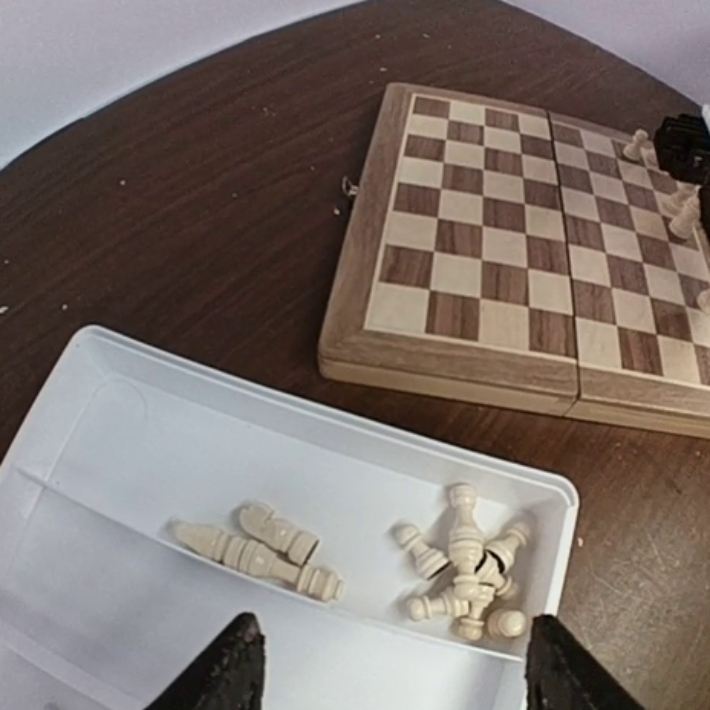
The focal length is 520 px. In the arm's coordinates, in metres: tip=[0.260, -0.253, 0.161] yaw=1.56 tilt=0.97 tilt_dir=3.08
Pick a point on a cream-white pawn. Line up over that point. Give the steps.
Cream-white pawn: pixel (283, 536)
Going straight down, the gripper lands at: (371, 650)
Error right in the image ≈ -0.043 m
Error up in the image ≈ 0.052 m
Image right, in the arm's axes = (cos(yaw), sin(yaw)) = (cos(1.56), sin(1.56)) = (0.011, 1.000)
Image up, in the arm's axes = (-sin(yaw), cos(yaw)) = (-1.000, 0.011)
Move = error right × image right + error up × image up = -0.043 × (0.011, 1.000) + 0.052 × (-1.000, 0.011) = (-0.052, -0.042) m
Goal = tip + move = (0.260, -0.253) + (-0.052, -0.042) = (0.208, -0.295) m
Length of the move = √((-0.052)² + (-0.042)²) = 0.067 m
Lined up before moving (within 0.02 m)? 0.067 ≥ 0.02, so no
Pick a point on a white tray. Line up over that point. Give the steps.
White tray: pixel (74, 611)
Going straight down, the gripper lands at: (371, 650)
Error right in the image ≈ -0.150 m
Error up in the image ≈ 0.001 m
Image right, in the arm's axes = (cos(yaw), sin(yaw)) = (cos(1.56), sin(1.56)) = (0.011, 1.000)
Image up, in the arm's axes = (-sin(yaw), cos(yaw)) = (-1.000, 0.011)
Move = error right × image right + error up × image up = -0.150 × (0.011, 1.000) + 0.001 × (-1.000, 0.011) = (-0.003, -0.150) m
Goal = tip + move = (0.260, -0.253) + (-0.003, -0.150) = (0.257, -0.403) m
Length of the move = √((-0.003)² + (-0.150)²) = 0.150 m
Lined up before moving (within 0.02 m)? 0.150 ≥ 0.02, so no
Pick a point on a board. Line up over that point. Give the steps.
Board: pixel (516, 274)
Going straight down, the gripper lands at: (371, 650)
Error right in the image ≈ 0.082 m
Error up in the image ≈ 0.209 m
Image right, in the arm's axes = (cos(yaw), sin(yaw)) = (cos(1.56), sin(1.56)) = (0.011, 1.000)
Image up, in the arm's axes = (-sin(yaw), cos(yaw)) = (-1.000, 0.011)
Move = error right × image right + error up × image up = 0.082 × (0.011, 1.000) + 0.209 × (-1.000, 0.011) = (-0.208, 0.084) m
Goal = tip + move = (0.260, -0.253) + (-0.208, 0.084) = (0.052, -0.169) m
Length of the move = √((-0.208)² + 0.084²) = 0.224 m
Lined up before moving (within 0.02 m)? 0.224 ≥ 0.02, so no
